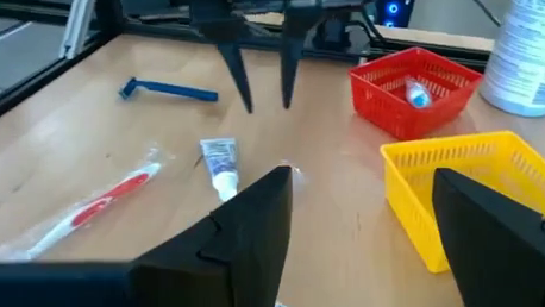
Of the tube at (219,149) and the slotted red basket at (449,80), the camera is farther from the slotted red basket.
